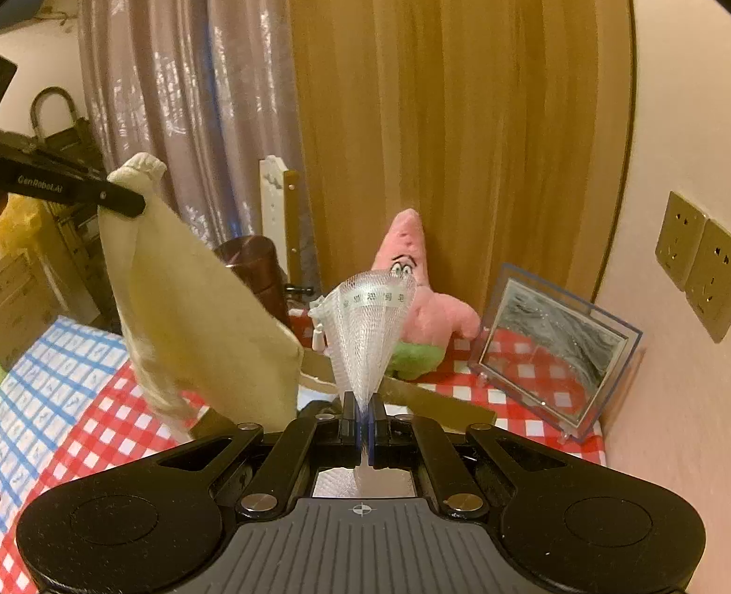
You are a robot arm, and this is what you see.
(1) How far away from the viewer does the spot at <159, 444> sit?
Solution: 43.2cm.
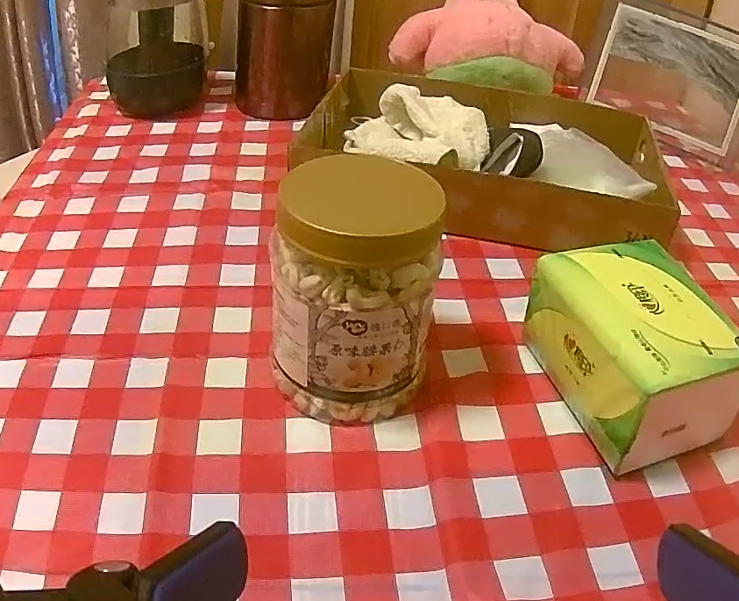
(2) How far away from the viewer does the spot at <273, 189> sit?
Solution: 61.2cm.
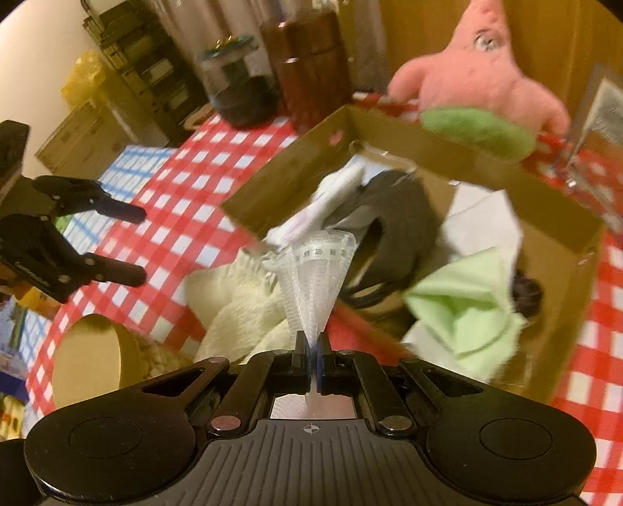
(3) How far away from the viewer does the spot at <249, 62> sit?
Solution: 38.6cm.
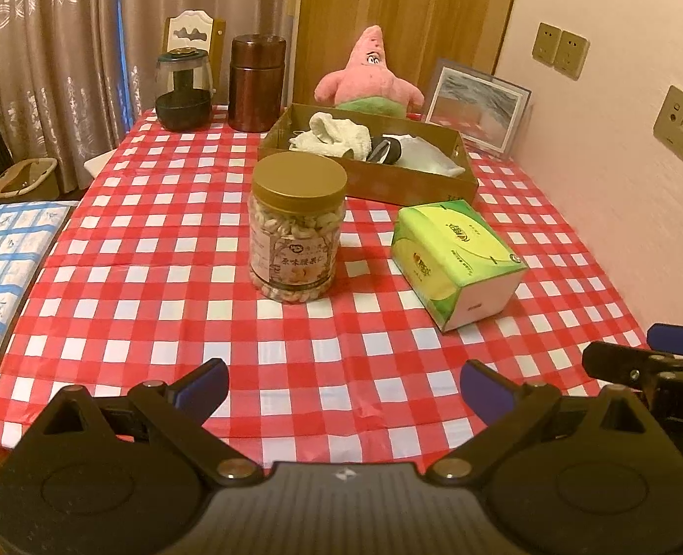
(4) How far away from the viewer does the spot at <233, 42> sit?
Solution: 57.8cm.
